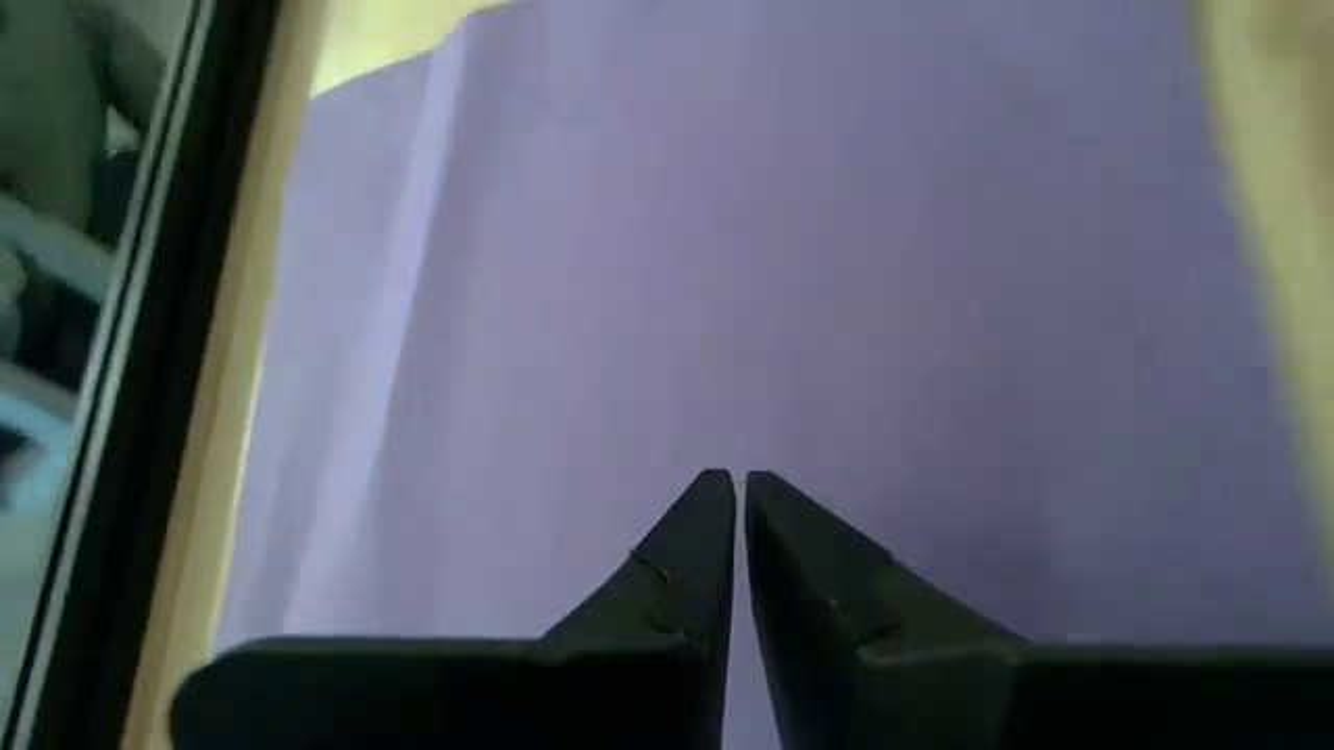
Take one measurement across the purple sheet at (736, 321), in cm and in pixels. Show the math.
Physical span: about 26.0 cm
Opposite edges: (270, 323), (1260, 319)
Apparent span = sqrt((1260 - 270)^2 + (323 - 319)^2) = 990 px
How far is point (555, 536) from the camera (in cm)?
16.2
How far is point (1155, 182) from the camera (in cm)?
12.7
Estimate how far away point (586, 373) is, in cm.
17.0
